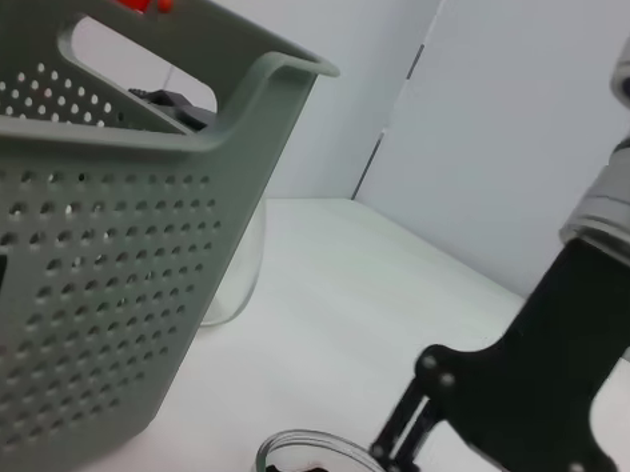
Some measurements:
> Measure how far point (447, 144) and point (470, 200) are from each other.
A) 34 millimeters
B) 16 millimeters
C) 72 millimeters
C) 72 millimeters
> Which is closest to the camera between point (343, 420) and point (507, 448)?
A) point (343, 420)
B) point (507, 448)
B) point (507, 448)
> how far is point (431, 255) from point (361, 42) in real life
A) 90 millimeters
B) 254 millimeters
C) 152 millimeters
B) 254 millimeters
